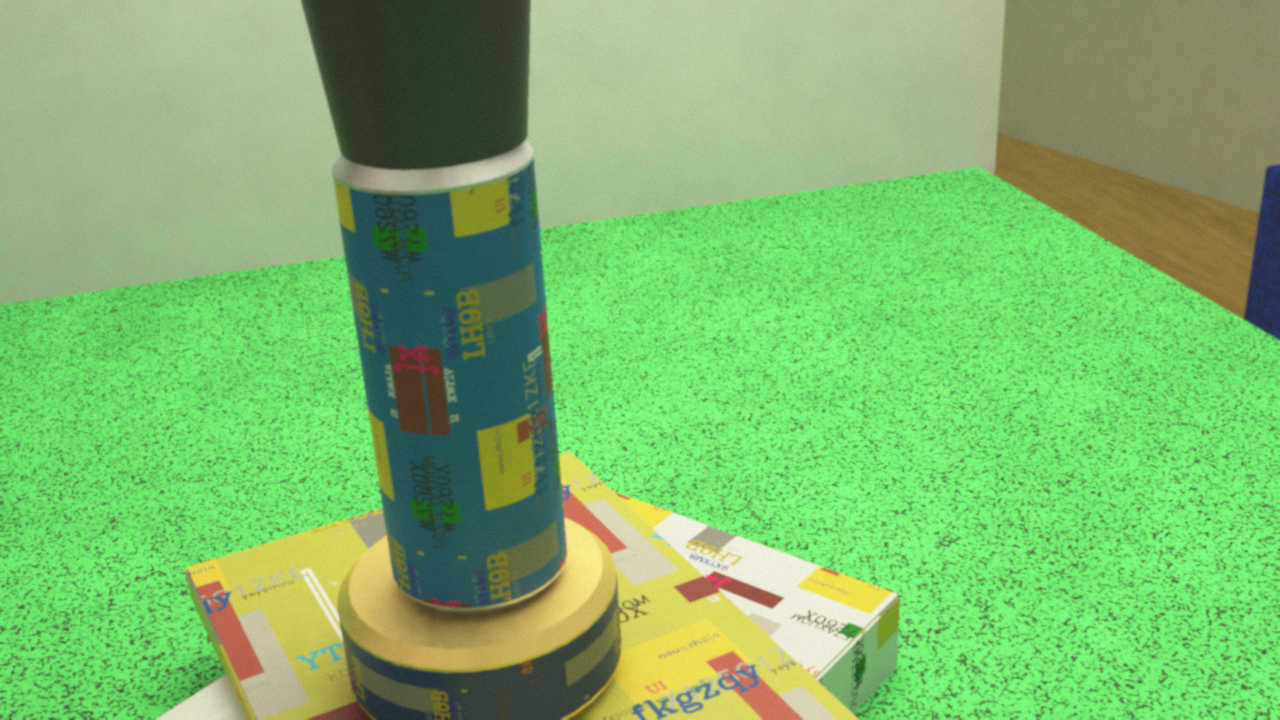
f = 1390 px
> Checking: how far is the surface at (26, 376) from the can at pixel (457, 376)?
482mm
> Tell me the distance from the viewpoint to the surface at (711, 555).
510mm
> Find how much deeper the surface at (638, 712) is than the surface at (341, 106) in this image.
68mm
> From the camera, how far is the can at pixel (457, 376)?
367mm
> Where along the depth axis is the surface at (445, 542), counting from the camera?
389mm
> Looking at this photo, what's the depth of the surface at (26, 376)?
756mm
